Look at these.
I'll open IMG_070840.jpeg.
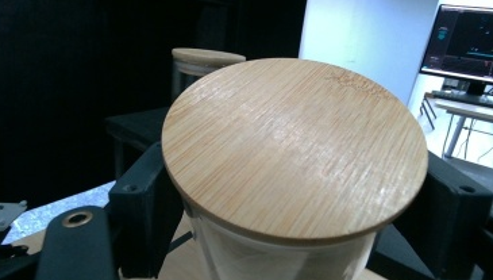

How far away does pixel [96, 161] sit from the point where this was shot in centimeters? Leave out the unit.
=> 129.0
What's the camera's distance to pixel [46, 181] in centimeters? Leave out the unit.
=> 116.5
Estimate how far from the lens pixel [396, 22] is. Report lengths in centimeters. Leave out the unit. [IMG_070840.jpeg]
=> 154.8
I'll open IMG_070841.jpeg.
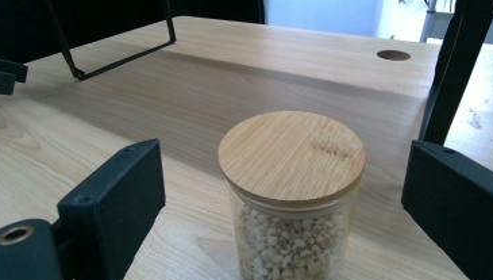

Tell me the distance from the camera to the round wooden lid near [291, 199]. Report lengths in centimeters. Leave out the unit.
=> 11.0
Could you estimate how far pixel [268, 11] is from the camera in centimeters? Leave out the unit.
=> 195.1
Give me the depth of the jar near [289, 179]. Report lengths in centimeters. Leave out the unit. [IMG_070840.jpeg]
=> 5.5
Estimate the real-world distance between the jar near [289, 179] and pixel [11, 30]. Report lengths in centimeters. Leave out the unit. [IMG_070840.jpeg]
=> 120.4
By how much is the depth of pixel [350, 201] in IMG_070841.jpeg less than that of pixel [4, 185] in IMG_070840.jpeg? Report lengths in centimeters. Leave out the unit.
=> 93.8
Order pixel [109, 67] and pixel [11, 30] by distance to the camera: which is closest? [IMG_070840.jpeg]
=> pixel [11, 30]
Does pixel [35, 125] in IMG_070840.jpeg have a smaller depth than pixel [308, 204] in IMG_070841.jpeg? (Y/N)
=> N
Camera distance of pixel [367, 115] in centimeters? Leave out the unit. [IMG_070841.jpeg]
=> 30.9
